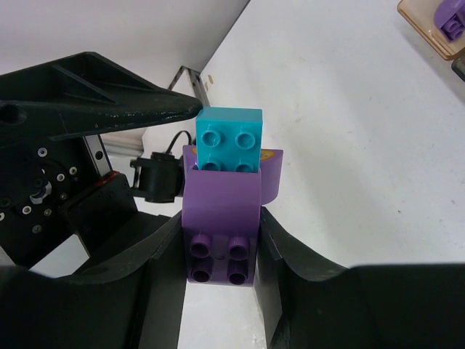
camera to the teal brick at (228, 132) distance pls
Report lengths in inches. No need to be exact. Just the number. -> 5
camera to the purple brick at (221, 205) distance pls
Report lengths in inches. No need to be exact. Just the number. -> 5
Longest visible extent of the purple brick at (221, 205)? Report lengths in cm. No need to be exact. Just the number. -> 5
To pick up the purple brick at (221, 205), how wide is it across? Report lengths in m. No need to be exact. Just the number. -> 0.03
